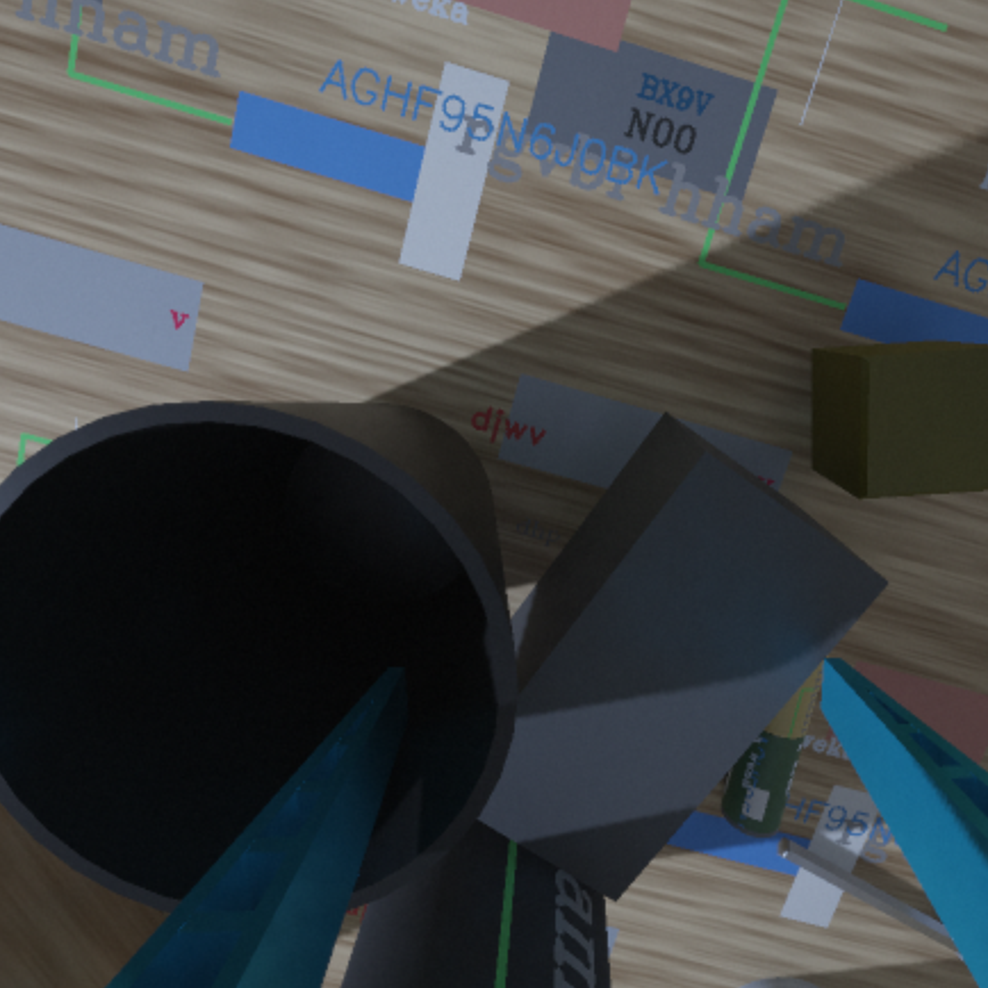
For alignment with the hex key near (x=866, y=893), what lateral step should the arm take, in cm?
It comes to 9cm to the right.
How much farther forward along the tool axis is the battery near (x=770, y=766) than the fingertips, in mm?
Something like 40mm.
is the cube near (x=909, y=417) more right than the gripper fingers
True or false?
true
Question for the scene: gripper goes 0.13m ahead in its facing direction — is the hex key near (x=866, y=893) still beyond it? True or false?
false
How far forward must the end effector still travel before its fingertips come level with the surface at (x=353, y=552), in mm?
Roughly 55mm ahead of the tips.
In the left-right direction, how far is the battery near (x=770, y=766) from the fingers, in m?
I'd say 0.05m to the right.
